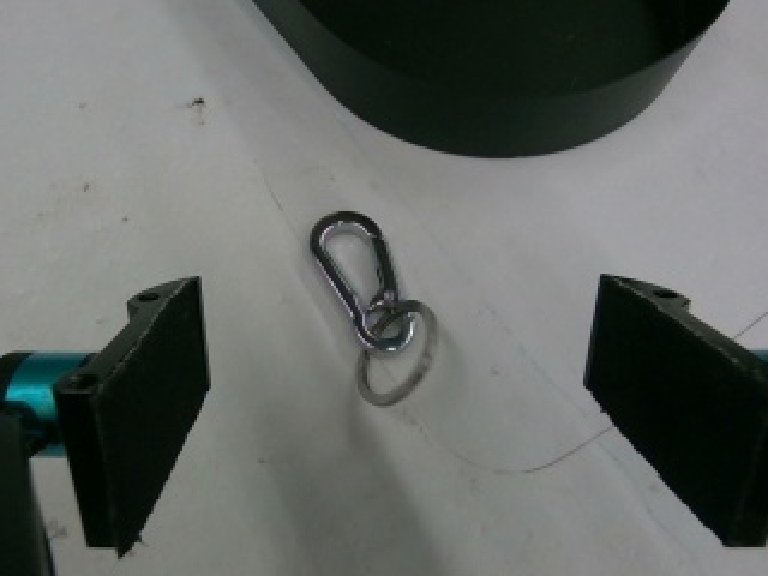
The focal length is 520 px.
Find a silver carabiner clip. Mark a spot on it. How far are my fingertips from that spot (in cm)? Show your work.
Where the fingertips would meet: pixel (384, 317), depth ≈ 11.2 cm
Silver carabiner clip: pixel (344, 222), depth ≈ 16.8 cm
Forward = object depth − fingertip depth = 16.8 − 11.2 = 5.6 cm
Right of the fingertips ≈ -0.8 cm
Down from the fingertips ≈ -2.7 cm
Distance = √(forward² + right² + down²) = √(5.6² + (-0.8)² + (-2.7)²) = 6.3 cm
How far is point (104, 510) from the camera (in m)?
0.06
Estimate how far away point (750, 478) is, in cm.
6.6
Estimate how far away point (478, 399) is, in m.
0.15
